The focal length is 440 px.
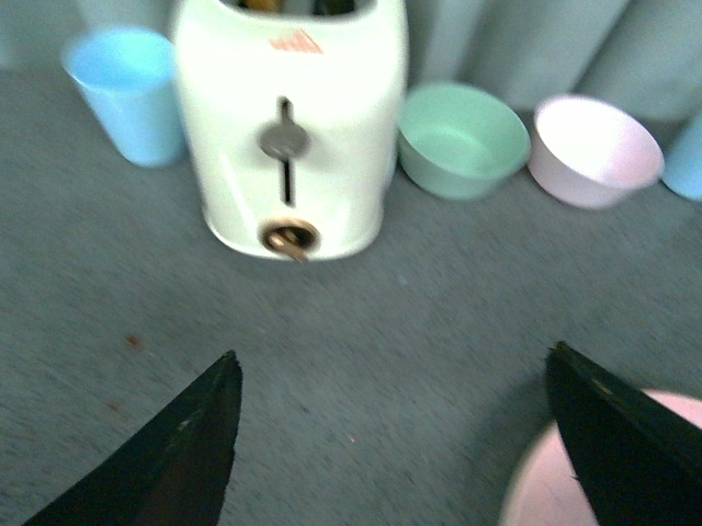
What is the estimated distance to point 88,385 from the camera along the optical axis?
10.69 inches

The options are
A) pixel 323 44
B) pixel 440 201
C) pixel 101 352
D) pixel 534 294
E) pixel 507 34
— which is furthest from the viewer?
pixel 507 34

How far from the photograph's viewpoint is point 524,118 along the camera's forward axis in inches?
18.68

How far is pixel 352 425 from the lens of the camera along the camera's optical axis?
10.99 inches

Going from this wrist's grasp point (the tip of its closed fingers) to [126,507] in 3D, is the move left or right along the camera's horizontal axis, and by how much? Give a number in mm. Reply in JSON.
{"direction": "left", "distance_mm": 38}

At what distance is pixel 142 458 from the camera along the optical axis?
65 millimetres

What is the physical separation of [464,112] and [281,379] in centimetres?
31.7

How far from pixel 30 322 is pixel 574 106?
510 mm

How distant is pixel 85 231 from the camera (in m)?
0.34

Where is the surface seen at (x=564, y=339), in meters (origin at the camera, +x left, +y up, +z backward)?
(-0.165, -0.054, -0.337)

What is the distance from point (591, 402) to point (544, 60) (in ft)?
1.48

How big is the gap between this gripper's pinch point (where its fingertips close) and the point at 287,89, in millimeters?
157

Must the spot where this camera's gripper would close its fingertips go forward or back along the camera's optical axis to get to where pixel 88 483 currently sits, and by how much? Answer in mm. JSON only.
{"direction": "back", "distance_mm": 42}

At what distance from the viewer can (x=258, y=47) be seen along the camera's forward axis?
0.21 m

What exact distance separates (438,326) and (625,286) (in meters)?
0.18

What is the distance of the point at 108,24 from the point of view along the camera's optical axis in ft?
1.31

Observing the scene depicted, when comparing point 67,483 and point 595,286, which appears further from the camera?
point 595,286

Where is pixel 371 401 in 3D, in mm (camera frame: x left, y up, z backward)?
(-14, -87, -290)

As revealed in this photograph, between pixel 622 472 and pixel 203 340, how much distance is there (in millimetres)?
269

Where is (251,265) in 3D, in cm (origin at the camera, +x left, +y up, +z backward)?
(7.6, 0.3, -33.7)

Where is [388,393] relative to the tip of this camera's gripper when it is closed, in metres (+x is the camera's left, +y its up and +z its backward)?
(-0.017, -0.062, -0.192)

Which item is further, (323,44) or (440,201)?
(440,201)

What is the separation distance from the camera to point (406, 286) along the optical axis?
1.131 feet

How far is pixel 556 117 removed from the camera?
1.466ft

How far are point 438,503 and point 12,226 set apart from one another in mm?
361

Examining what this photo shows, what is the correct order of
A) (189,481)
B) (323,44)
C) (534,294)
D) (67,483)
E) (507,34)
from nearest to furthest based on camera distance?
1. (189,481)
2. (323,44)
3. (67,483)
4. (534,294)
5. (507,34)
